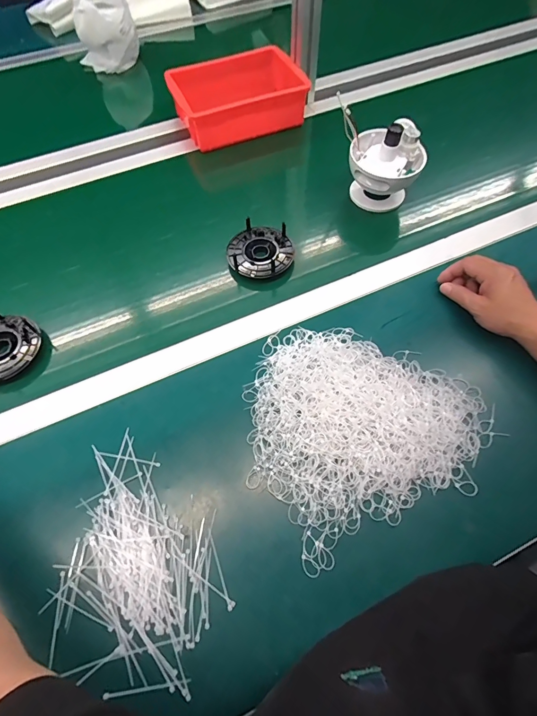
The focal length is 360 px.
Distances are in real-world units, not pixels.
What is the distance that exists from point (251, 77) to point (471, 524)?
2.831 ft

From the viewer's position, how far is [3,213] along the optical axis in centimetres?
61.9

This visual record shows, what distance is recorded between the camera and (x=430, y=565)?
364mm

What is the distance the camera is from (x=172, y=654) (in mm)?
337

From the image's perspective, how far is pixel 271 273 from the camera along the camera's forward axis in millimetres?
529

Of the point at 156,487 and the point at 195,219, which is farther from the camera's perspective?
the point at 195,219

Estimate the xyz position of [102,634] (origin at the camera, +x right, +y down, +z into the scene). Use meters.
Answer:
(-0.160, 0.267, 0.344)

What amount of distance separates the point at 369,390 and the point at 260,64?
0.70 metres

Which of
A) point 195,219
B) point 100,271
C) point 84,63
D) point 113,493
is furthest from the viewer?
point 84,63

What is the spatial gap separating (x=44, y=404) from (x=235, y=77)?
71.0 centimetres

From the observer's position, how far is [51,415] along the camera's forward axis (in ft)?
1.48

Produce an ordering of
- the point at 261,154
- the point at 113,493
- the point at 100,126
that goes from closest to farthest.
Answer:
the point at 113,493 → the point at 261,154 → the point at 100,126

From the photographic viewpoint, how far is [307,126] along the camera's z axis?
0.77 metres

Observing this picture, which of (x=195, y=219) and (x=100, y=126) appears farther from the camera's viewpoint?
(x=100, y=126)

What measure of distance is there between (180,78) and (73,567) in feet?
2.65

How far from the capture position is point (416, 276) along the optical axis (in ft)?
1.79

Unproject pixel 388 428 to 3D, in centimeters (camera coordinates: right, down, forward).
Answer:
(13.7, 8.0, 40.7)

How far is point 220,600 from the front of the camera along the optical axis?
1.168 ft

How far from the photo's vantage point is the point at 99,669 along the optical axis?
13.03 inches

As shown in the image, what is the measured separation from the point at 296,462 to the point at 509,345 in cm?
32.0

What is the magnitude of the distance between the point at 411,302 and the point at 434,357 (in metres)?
0.09

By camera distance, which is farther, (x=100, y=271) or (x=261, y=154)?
(x=261, y=154)

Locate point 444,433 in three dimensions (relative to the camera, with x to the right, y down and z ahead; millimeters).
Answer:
(203, 87, 410)
